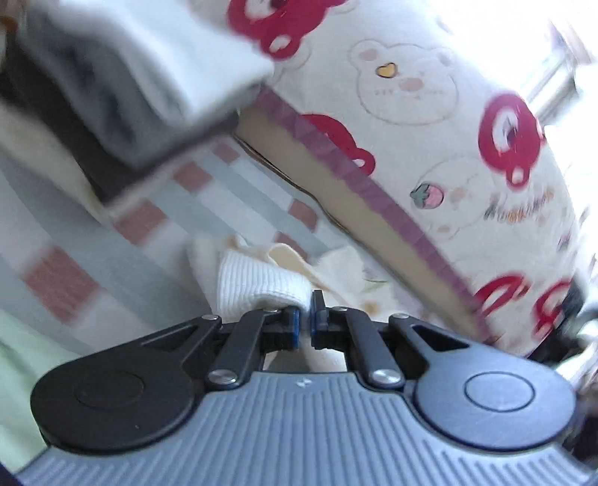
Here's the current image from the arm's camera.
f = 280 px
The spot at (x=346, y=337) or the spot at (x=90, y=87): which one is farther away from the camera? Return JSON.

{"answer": "spot at (x=90, y=87)"}

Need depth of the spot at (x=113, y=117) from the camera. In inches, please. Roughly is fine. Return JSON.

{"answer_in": 7}

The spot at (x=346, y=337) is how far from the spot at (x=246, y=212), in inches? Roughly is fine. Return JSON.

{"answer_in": 14}

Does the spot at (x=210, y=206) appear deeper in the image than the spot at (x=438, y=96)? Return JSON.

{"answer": false}

